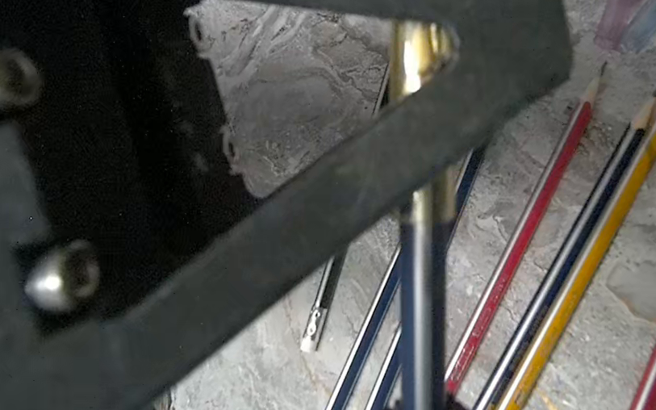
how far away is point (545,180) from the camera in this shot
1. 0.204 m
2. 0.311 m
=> 1
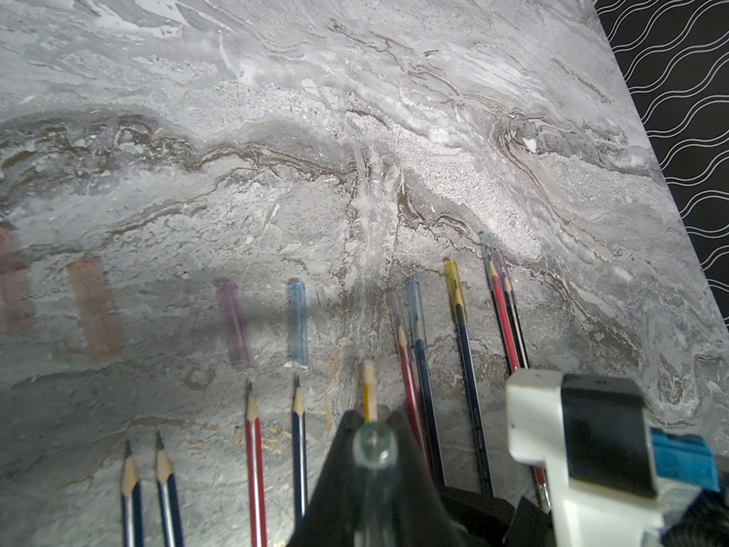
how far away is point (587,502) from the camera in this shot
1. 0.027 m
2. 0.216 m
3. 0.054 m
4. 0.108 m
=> 4
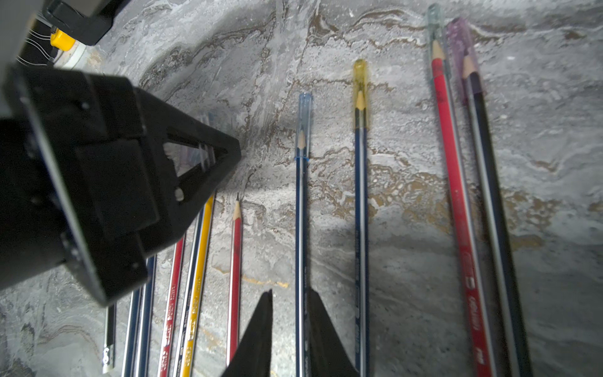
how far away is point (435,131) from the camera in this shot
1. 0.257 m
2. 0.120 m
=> 2
